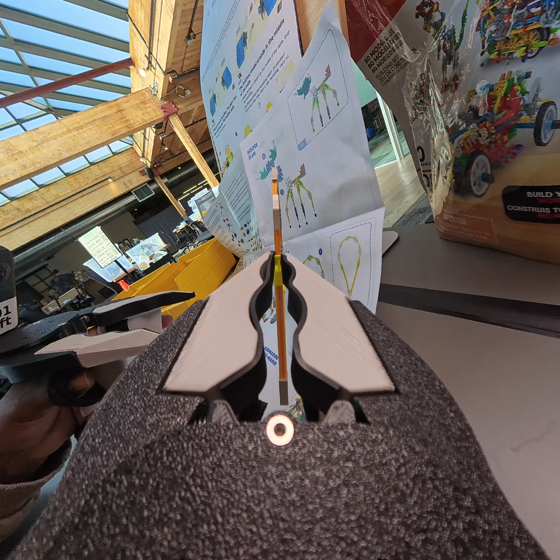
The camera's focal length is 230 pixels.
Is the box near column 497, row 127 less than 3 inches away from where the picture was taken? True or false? false
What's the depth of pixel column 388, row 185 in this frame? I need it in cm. It's about 286.8 centimeters away.
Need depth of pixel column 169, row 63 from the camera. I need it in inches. It's about 156.7 inches away.
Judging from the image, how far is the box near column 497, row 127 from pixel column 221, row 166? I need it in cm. About 42.0 centimeters, straight-line.
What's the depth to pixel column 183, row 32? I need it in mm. Somewhere near 3688 millimeters.
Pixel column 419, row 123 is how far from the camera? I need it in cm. Looks like 28.8 centimeters.
